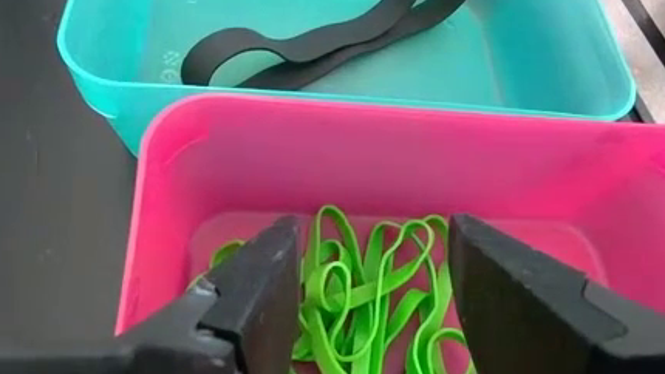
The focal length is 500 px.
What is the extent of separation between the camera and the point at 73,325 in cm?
16.8

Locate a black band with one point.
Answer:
[328, 39]

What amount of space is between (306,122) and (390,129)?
26 millimetres

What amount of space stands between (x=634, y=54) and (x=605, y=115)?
1573 millimetres

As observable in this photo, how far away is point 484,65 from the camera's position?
9.84 inches

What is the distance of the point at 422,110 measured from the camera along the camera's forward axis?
0.494 feet

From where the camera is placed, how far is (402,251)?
7.72 inches

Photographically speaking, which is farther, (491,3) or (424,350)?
(491,3)

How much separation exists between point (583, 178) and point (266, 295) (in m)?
0.154

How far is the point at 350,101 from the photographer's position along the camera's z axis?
146 millimetres

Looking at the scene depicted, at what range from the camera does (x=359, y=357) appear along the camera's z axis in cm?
16.7

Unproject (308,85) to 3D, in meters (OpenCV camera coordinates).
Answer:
(-0.011, -0.046, 0.226)

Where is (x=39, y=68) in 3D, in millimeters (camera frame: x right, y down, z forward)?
(-125, -50, 207)

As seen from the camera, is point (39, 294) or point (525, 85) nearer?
point (39, 294)

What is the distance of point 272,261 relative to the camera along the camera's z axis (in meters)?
0.083

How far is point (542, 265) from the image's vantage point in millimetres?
82

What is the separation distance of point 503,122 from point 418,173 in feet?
0.116

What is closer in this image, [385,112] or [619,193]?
[385,112]
